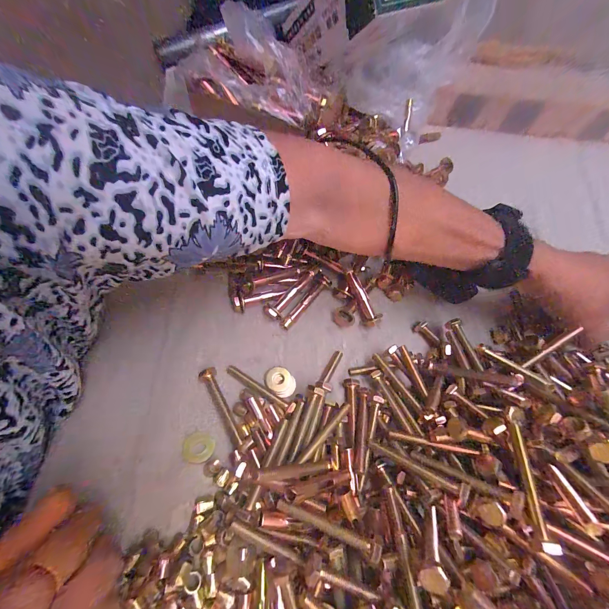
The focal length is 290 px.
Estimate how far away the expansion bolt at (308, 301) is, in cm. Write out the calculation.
Edge pixels: (327, 278), (282, 327)
Physical size ≈ 6.2 cm
Size in the image = √((327 − 282)² + (327 − 278)²) = 67 px
Distance = focal length × physical size ÷ size in the image = 290 × 6.2 ÷ 67 = 26.8 cm
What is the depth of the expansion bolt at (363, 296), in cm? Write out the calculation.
Edge pixels: (346, 272), (374, 324)
Physical size ≈ 5.6 cm
Size in the image = √((374 − 346)² + (324 − 272)²) = 59 px
Distance = focal length × physical size ÷ size in the image = 290 × 5.6 ÷ 59 = 27.5 cm
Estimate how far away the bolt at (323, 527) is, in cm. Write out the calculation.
Edge pixels: (279, 500), (381, 559)
Physical size ≈ 6.9 cm
Size in the image = √((381 − 279)² + (559 − 500)²) = 118 px
Distance = focal length × physical size ÷ size in the image = 290 × 6.9 ÷ 118 = 17.0 cm
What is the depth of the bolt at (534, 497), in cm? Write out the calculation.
Edge pixels: (508, 424), (554, 556)
Physical size ≈ 8.4 cm
Size in the image = √((554 − 508)² + (556 − 424)²) = 140 px
Distance = focal length × physical size ÷ size in the image = 290 × 8.4 ÷ 140 = 17.4 cm
